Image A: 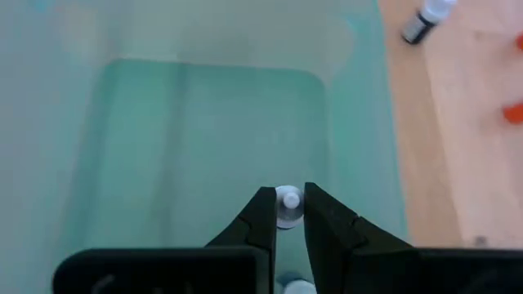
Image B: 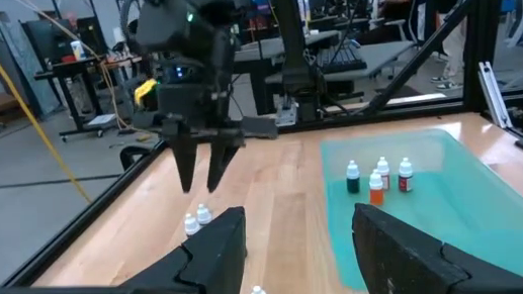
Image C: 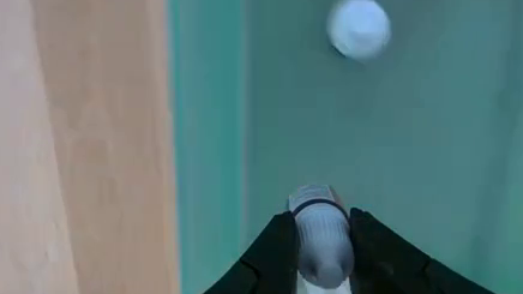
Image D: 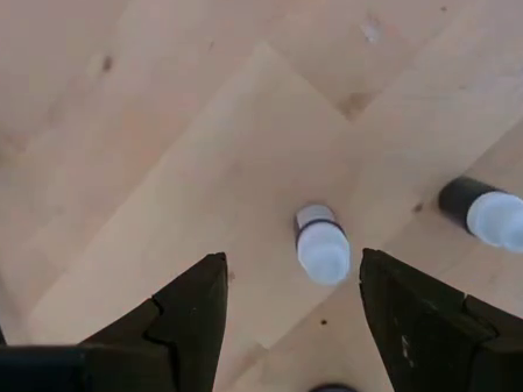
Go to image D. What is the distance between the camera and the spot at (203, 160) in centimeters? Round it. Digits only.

16

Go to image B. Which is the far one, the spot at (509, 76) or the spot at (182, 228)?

spot at (509, 76)

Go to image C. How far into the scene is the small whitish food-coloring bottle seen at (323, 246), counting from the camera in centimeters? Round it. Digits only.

9

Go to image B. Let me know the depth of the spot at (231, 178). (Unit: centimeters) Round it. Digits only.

61

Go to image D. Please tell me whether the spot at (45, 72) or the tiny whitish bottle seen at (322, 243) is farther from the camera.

spot at (45, 72)

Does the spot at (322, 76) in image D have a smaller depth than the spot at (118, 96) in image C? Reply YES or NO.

YES

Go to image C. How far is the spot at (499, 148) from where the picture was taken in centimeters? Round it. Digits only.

16

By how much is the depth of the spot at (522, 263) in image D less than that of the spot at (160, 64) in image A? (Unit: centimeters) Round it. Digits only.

3

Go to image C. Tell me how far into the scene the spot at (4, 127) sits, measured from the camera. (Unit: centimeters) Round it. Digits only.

18

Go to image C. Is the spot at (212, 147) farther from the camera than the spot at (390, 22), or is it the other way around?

spot at (212, 147)

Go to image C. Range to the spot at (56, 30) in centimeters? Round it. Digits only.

16

